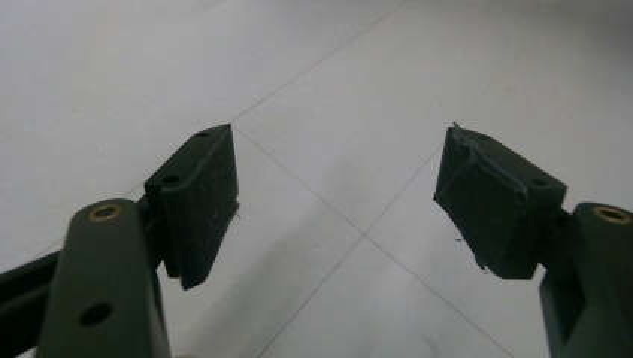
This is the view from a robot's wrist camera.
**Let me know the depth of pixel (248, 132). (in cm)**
About 17.5 cm from the camera.

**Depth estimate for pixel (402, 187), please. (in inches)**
I'd say 6.5 in.

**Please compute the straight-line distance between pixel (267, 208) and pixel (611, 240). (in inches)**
roughly 4.7 in

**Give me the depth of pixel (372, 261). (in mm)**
Maybe 144 mm.

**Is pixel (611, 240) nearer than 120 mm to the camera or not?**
Yes.

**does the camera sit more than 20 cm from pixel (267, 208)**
No.

